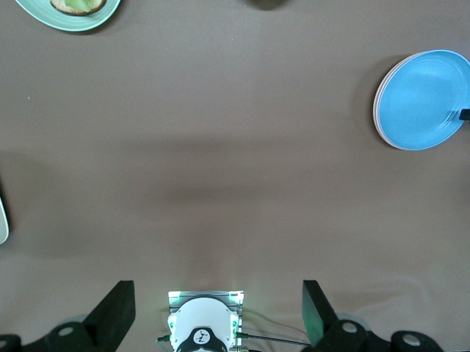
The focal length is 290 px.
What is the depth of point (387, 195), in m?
0.68
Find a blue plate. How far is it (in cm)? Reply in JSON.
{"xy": [421, 100], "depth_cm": 59.5}
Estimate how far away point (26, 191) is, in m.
0.61
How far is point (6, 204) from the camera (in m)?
0.62
